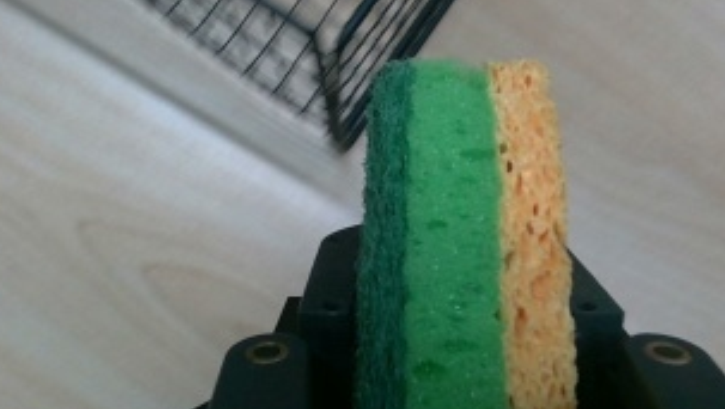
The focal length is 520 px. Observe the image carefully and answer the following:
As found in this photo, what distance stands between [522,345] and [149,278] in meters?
0.160

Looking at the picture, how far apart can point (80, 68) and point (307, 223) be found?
106mm

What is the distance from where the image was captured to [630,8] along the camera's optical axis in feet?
0.695

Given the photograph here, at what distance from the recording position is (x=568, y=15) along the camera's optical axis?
0.693 feet

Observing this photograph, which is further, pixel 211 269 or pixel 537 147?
pixel 211 269

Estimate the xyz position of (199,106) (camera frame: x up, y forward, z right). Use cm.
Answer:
(3.7, 20.3, -6.1)

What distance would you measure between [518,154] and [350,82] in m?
0.146

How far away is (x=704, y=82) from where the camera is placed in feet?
0.668

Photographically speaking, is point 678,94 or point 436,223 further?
point 678,94

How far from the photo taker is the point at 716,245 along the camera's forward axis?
0.616 feet

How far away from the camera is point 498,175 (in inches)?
2.55

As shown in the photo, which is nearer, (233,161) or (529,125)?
(529,125)

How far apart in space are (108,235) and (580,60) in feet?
0.628

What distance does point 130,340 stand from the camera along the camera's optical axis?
18.3cm

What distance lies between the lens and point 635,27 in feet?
0.688

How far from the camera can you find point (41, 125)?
20.2 centimetres

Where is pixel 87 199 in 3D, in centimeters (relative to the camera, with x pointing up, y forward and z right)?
(0.1, 19.5, -9.9)
